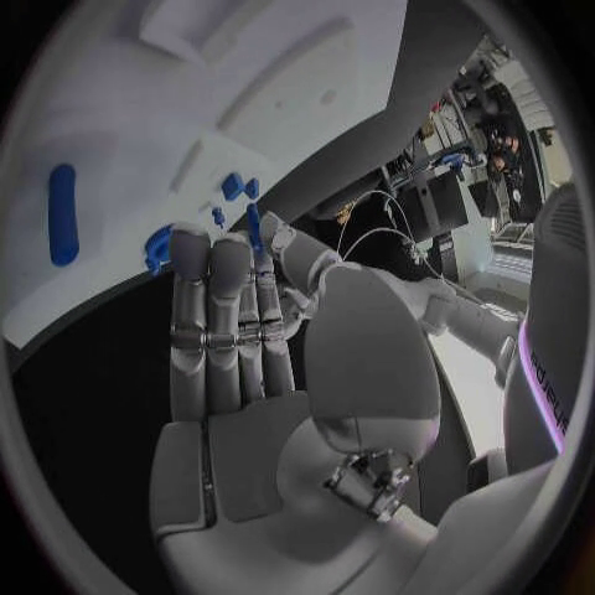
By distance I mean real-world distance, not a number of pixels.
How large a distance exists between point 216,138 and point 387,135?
335 millimetres

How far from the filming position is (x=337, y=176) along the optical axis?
394 mm

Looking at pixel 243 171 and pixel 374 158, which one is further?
pixel 374 158

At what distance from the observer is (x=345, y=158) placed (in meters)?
0.29

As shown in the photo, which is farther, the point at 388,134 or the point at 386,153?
the point at 386,153

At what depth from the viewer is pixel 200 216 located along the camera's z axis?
0.20 m

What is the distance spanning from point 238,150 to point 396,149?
0.46m

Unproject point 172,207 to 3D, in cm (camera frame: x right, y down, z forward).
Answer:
(-12.9, -7.7, 14.3)

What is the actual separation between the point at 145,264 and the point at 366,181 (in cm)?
140.3

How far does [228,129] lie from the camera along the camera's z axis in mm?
101

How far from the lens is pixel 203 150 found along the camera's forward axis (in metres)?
0.11

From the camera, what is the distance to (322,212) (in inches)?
53.38

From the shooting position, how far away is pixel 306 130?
0.498ft

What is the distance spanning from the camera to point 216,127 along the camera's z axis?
93mm

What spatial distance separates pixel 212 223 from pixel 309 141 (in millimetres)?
181

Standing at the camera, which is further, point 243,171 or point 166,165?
point 243,171

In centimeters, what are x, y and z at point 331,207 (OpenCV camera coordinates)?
(33.5, -60.7, 132.0)

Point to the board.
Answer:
(124,113)
